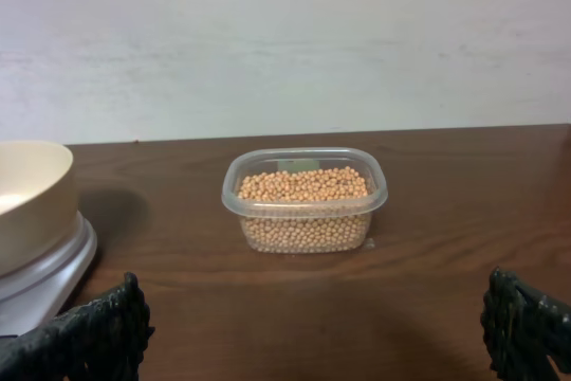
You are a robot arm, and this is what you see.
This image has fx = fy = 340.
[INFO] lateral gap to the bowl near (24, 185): 12 inches left.
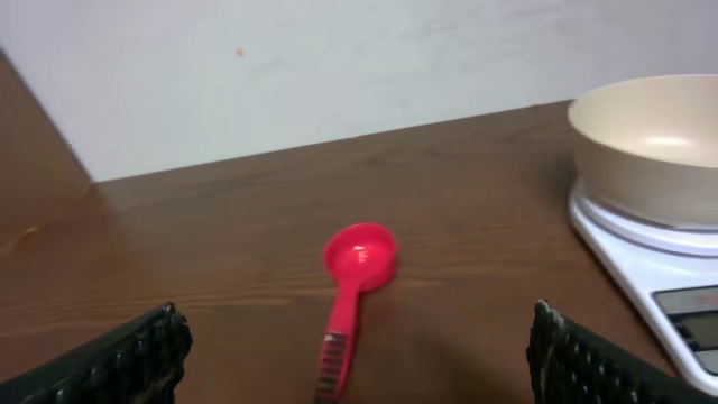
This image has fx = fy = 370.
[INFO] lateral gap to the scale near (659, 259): 8 inches right.
